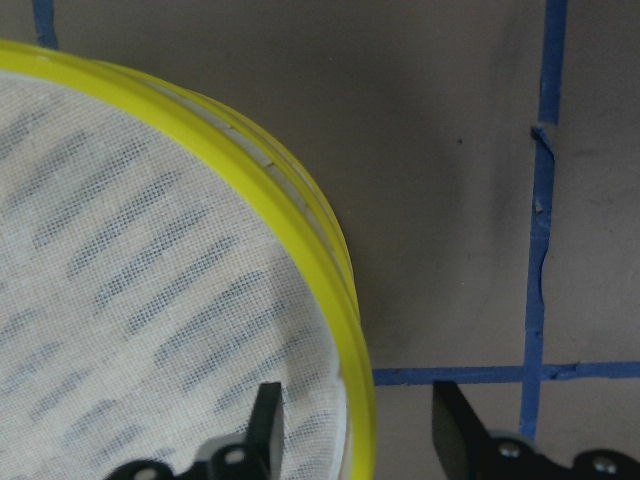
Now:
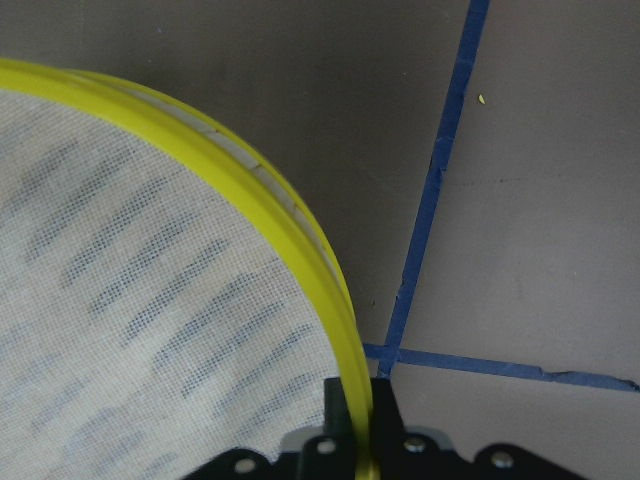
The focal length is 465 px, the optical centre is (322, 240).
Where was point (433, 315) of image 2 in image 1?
out of view
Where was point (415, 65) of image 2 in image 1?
out of view
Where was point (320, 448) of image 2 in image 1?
on the gripper
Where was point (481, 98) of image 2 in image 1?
out of view
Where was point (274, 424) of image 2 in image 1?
out of view
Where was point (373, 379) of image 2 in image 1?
on the gripper
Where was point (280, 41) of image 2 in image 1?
out of view
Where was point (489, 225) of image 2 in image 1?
out of view
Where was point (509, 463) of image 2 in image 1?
on the gripper
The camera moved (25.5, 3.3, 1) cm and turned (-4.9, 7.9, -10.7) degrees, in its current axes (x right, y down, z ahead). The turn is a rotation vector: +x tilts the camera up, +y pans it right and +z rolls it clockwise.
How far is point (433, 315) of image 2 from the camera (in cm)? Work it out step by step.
Match in image 1: out of view, so can't triangulate
Depth by eye ≈ 28.8 cm
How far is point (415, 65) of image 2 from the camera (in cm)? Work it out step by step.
Match in image 1: out of view, so can't triangulate
Depth by eye ≈ 24.3 cm
